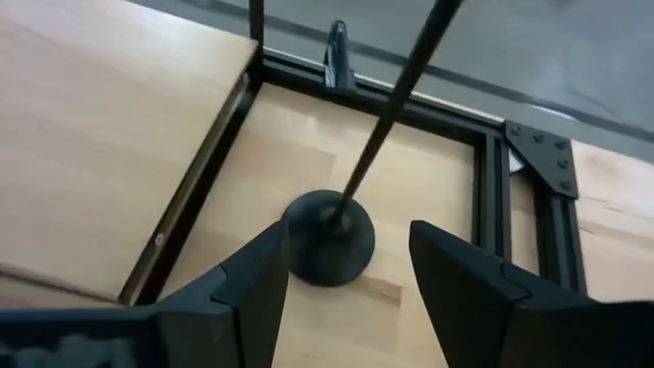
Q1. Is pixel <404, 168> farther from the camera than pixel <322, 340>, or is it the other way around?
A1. Pixel <404, 168>.

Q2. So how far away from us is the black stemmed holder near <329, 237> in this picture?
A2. About 22.7cm.

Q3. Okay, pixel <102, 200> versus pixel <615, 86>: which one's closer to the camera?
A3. Pixel <102, 200>.

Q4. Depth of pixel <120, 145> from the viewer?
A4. About 19.8cm.

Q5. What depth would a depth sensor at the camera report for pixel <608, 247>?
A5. About 26.2cm.

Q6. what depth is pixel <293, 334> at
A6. About 20.4cm.

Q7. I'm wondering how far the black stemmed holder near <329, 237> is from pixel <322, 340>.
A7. About 6.4cm.

